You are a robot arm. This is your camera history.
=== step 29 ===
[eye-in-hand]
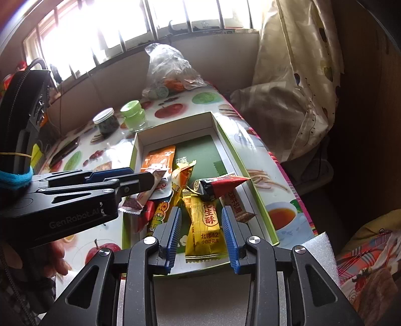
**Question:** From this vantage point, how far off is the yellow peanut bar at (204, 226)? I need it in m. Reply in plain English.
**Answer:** Somewhere near 0.125 m.

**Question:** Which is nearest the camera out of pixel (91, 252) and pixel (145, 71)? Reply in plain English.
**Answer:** Pixel (91, 252), by the look of it.

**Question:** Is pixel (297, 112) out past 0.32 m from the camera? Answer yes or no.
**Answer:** Yes.

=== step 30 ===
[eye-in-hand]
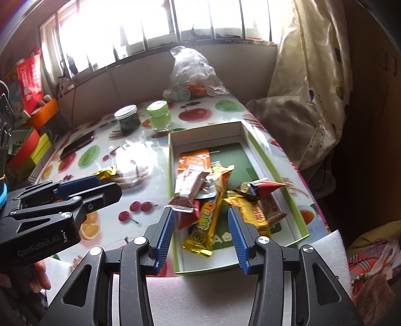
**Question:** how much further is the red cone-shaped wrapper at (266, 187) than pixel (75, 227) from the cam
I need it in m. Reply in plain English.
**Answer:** Just about 0.102 m.

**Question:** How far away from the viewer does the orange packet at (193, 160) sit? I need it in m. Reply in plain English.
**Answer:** 0.262 m or so.

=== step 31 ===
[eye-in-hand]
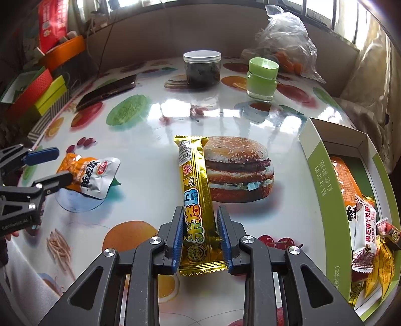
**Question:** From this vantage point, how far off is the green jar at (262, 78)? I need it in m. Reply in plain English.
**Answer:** About 0.195 m.

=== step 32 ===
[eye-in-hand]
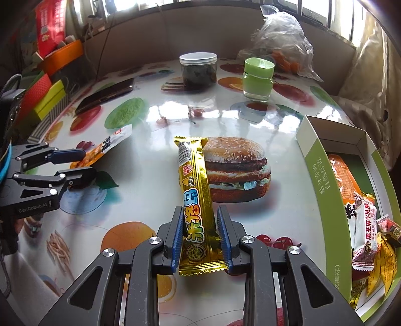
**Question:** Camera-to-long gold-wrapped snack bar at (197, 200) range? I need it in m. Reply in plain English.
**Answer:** That's 0.110 m.

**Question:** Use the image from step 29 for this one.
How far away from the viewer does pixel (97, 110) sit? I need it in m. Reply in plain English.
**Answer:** Somewhere near 0.559 m.

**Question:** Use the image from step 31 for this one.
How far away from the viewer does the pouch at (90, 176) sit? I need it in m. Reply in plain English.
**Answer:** Somewhere near 0.149 m.

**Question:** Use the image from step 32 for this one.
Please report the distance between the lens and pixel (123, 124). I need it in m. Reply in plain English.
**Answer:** Looks like 0.212 m.

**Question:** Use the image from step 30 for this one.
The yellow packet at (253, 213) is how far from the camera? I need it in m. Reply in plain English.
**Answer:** Depth: 0.151 m.

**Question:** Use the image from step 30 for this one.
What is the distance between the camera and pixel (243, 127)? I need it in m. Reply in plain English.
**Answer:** Roughly 0.288 m from the viewpoint.

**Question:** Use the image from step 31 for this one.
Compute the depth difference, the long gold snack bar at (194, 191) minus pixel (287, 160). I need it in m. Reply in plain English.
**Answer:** Depth difference is -0.041 m.

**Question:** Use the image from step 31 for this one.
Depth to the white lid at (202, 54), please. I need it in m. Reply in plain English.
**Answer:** Around 0.223 m.

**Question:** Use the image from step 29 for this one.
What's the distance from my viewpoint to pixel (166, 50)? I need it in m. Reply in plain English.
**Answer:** It's roughly 0.359 m from the lens.

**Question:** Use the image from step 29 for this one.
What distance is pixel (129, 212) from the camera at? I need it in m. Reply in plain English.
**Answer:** The camera is 0.150 m from pixel (129, 212).

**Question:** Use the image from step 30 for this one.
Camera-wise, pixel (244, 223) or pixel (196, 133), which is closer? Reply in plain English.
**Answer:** Pixel (244, 223) sits closer.

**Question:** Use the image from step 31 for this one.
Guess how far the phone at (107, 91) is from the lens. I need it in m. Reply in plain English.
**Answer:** 0.270 m or so.

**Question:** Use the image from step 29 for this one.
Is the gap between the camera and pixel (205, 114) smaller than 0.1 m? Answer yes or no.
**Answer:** No.

